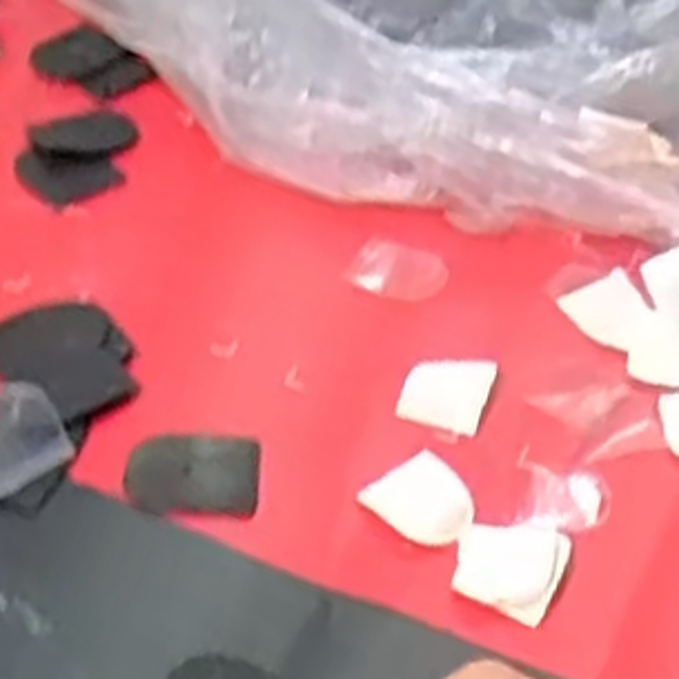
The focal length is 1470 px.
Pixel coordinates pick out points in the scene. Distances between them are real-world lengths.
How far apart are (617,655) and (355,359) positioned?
12.0 centimetres

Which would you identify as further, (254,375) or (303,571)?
(254,375)

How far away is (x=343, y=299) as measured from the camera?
0.444 meters

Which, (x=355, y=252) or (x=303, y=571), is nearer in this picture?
(x=303, y=571)

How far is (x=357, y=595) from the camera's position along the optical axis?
14.22 inches

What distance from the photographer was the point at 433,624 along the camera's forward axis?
0.353m

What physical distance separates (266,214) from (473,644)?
17.6 centimetres

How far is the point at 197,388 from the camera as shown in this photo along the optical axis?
40.8 centimetres

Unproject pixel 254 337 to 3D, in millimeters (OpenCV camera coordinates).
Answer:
(-24, -1, 425)

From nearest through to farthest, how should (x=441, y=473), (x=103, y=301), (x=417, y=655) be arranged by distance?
(x=417, y=655), (x=441, y=473), (x=103, y=301)

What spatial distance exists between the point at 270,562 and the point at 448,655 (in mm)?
52

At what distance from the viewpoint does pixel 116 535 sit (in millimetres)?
373

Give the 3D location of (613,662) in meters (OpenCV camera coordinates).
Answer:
(0.066, 0.077, 0.346)

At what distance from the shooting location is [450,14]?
0.484 m

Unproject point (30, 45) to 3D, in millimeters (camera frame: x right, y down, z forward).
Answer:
(-109, -104, 533)

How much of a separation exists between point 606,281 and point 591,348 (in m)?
0.034

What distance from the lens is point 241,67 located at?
484mm

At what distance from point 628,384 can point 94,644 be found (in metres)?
0.162

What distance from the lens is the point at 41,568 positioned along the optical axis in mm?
364

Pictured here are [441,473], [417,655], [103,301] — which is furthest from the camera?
[103,301]

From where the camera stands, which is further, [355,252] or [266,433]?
[355,252]

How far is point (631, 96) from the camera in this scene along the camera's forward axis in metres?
0.457

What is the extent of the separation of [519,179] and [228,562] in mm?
155
